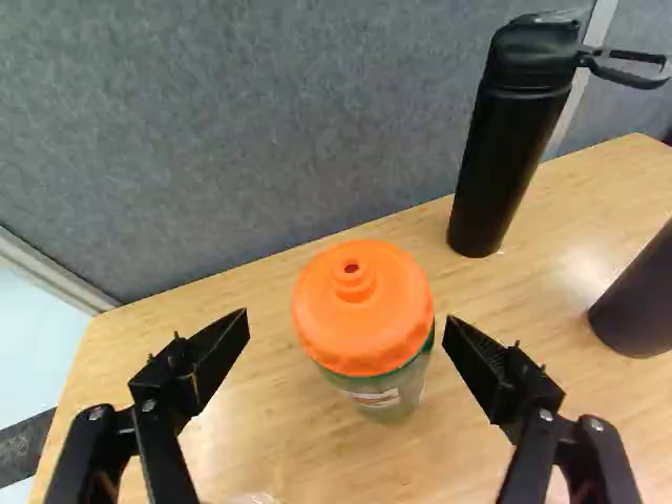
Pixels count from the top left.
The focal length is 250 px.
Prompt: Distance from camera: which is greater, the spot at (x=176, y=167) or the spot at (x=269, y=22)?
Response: spot at (x=176, y=167)

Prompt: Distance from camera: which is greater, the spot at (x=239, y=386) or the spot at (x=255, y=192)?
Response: spot at (x=255, y=192)

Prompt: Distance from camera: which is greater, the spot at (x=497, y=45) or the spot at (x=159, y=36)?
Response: spot at (x=159, y=36)

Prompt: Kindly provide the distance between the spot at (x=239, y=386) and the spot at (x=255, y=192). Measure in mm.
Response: 260

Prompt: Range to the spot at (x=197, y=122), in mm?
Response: 284

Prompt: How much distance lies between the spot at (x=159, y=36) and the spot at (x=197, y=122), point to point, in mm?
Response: 78

